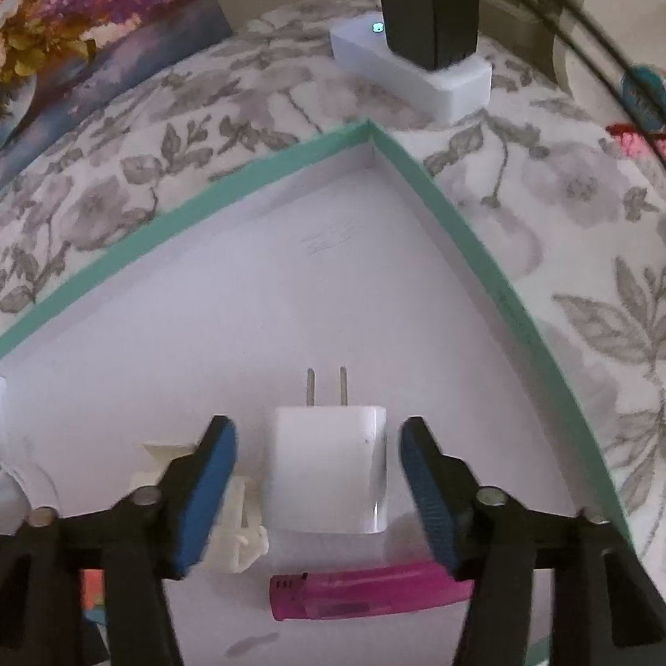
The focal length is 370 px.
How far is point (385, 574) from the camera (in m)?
0.109
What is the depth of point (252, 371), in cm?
15.8
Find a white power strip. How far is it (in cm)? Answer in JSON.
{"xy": [450, 92], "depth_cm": 16.8}
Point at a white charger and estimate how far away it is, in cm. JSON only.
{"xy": [325, 458], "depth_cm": 10.7}
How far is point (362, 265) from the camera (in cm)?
16.3
